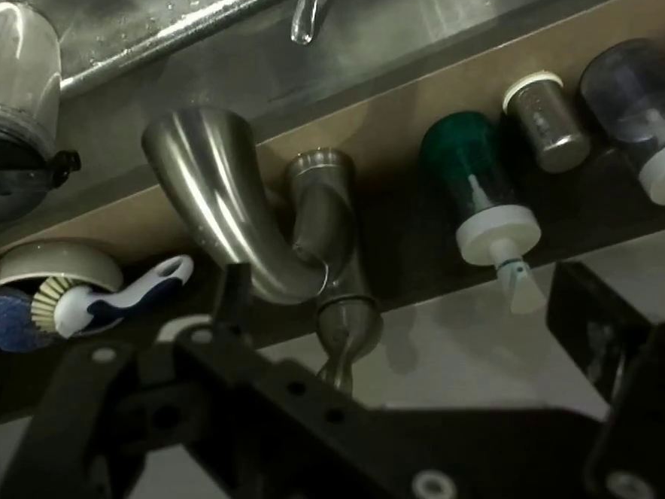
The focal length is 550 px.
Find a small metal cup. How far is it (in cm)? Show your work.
Location: (545, 123)
Opposite edges: (523, 78), (568, 170)
Apparent span = √((568 − 523)² + (170 − 78)²) = 102 px
Actual span ≈ 8.1 cm
Depth = focal length × actual span ÷ apparent span = 550 × 8.1 ÷ 102 = 43.7 cm
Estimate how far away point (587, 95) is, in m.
0.422
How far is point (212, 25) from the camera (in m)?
0.547
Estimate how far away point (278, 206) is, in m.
0.523
